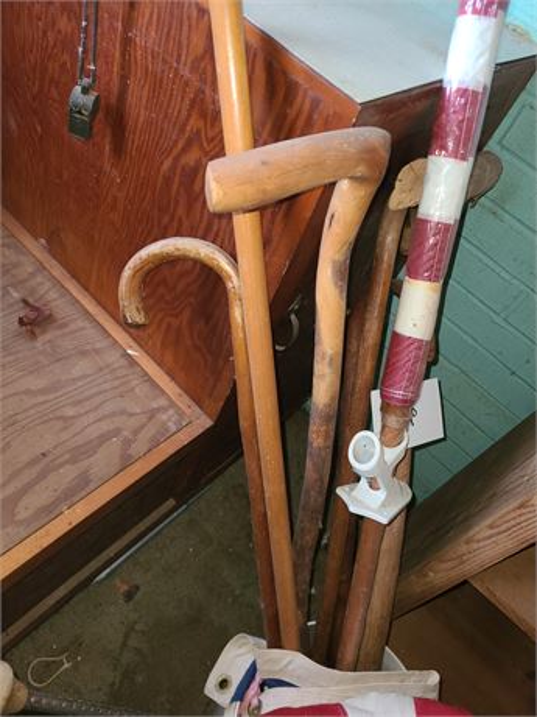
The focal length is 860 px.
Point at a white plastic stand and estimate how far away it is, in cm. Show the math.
Location: (382, 474)
Endpoints: (369, 430), (382, 522)
Size in pixels = √((382 − 369)² + (522 − 430)²) = 93 px
Real size ≈ 10.3 cm
Depth = focal length × real size / size in pixels = 860 × 10.3 / 93 = 95.2 cm
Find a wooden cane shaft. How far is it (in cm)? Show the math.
Location: (357, 404)
Endpoints: (316, 660), (388, 211)
Size in pixels = √((388 − 316)² + (660 − 211)²) = 455 px
Real size ≈ 56.7 cm
Depth = focal length × real size / size in pixels = 860 × 56.7 / 455 = 107.2 cm
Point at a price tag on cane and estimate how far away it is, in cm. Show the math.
Location: (421, 415)
Endpoints: (372, 415), (442, 415)
Size in pixels = 442 − 372 = 70 px
Real size ≈ 9.0 cm
Depth = focal length × real size / size in pixels = 860 × 9.0 / 70 = 110.6 cm
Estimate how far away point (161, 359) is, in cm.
130.5
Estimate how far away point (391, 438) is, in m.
0.967
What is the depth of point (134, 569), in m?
1.475
